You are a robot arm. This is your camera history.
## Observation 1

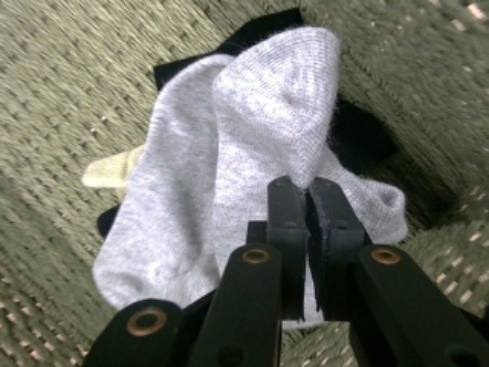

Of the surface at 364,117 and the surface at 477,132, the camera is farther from the surface at 364,117.
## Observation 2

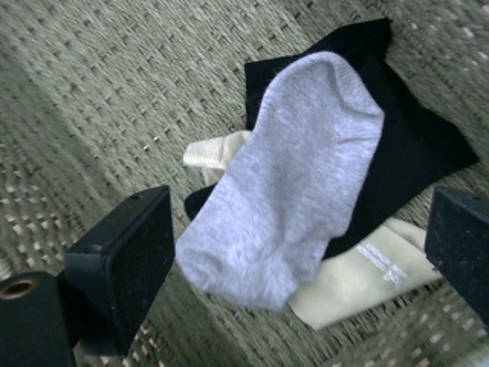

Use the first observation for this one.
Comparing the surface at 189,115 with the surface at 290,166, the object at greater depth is the surface at 189,115.
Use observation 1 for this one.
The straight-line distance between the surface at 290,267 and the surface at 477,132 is 12.0 centimeters.
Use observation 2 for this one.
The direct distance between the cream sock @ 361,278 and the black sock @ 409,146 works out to 8.0 centimeters.
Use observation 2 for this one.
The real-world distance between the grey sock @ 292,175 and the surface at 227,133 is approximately 7.9 centimeters.
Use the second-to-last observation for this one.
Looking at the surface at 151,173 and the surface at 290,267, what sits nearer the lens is the surface at 290,267.
